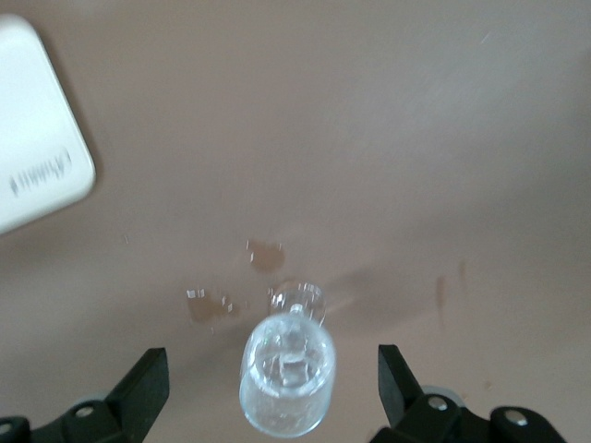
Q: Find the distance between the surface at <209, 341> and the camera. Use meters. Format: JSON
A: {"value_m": 0.453}
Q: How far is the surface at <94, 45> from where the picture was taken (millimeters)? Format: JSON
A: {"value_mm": 433}
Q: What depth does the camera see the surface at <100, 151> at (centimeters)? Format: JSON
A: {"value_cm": 44.2}
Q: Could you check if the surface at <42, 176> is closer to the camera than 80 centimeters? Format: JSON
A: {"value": true}
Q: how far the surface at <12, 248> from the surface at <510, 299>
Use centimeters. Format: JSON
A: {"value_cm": 62.9}
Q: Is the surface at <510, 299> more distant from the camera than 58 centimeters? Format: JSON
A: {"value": false}
